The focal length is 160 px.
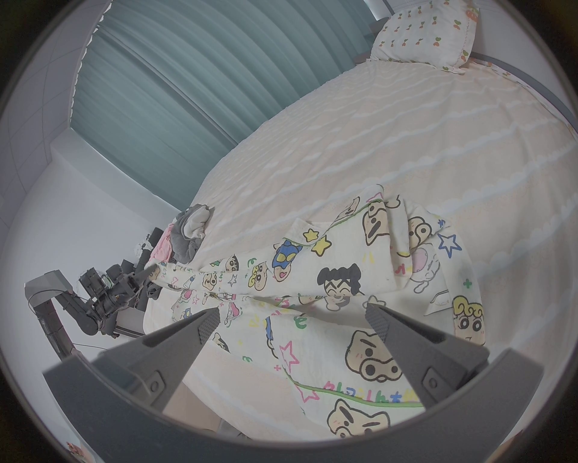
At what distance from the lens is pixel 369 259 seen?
0.389ft

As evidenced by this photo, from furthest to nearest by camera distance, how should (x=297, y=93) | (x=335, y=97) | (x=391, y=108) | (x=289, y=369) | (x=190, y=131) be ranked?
(x=190, y=131) > (x=297, y=93) > (x=335, y=97) > (x=391, y=108) > (x=289, y=369)

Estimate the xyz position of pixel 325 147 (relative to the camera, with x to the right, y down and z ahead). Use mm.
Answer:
(83, -188, 319)

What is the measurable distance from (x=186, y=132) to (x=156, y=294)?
5.195 ft

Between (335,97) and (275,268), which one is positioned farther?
(335,97)

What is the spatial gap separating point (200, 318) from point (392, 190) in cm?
23.3

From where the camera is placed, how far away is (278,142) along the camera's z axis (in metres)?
0.55

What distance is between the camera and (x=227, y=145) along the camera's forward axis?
145.5 cm

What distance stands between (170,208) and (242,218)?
8.361ft

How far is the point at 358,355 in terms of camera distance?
8.8cm

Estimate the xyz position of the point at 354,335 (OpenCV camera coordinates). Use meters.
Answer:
(0.050, 0.079, 0.101)

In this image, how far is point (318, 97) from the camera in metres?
0.62

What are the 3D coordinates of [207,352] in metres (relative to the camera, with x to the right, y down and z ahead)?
(-0.152, 0.225, 0.226)

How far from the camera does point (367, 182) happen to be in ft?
0.68

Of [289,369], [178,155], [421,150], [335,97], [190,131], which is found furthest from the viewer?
[178,155]

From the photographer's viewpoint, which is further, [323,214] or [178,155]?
[178,155]

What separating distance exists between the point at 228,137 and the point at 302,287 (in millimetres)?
1715

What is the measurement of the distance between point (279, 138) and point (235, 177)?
0.26 metres

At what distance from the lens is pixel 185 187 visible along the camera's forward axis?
75.97 inches

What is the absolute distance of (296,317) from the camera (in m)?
0.14

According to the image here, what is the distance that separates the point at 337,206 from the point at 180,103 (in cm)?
181.8

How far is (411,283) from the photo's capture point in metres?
0.12

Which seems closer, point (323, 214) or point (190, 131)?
point (323, 214)
